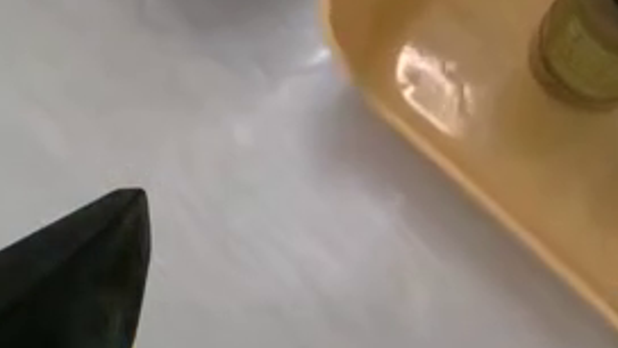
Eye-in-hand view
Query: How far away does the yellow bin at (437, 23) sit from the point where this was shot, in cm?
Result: 28.2cm.
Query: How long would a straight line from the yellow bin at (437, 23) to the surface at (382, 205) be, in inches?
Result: 2.9in.
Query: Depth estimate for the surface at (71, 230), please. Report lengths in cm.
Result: 9.1cm.
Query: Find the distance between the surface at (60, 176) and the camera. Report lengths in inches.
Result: 11.3in.
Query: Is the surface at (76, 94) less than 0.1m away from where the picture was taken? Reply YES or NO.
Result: NO.
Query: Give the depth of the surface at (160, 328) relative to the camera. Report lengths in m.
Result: 0.277m.
